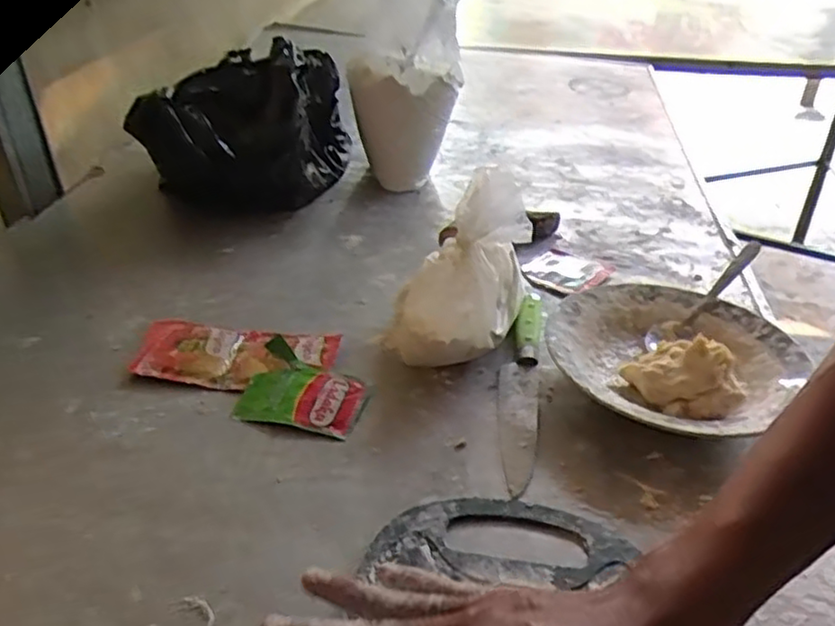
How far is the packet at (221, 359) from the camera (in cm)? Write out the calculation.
Edges: (138, 350), (331, 367)
Actual size across the line of sight ≈ 16.0 cm
Size in the image = √((331 - 138)² + (367 - 350)²) = 194 px
Focal length ≈ 710 px
Depth = focal length × actual size / size in the image = 710 × 16.0 / 194 = 58.6 cm
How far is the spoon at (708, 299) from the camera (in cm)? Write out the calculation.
Edges: (645, 349), (761, 248)
Actual size across the line of sight ≈ 14.0 cm
Size in the image = √((761 - 645)² + (349 - 248)²) = 154 px
Depth = focal length × actual size / size in the image = 710 × 14.0 / 154 = 64.5 cm
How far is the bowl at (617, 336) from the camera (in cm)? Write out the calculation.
Edges: (548, 315), (793, 397)
Actual size across the line of sight ≈ 21.0 cm
Size in the image = √((793 - 548)² + (397 - 315)²) = 258 px
Depth = focal length × actual size / size in the image = 710 × 21.0 / 258 = 57.8 cm
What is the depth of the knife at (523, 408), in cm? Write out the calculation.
Edges: (523, 298), (513, 500)
Actual size across the line of sight ≈ 16.3 cm
Size in the image = √((523 - 513)² + (500 - 298)²) = 202 px
Depth = focal length × actual size / size in the image = 710 × 16.3 / 202 = 57.3 cm
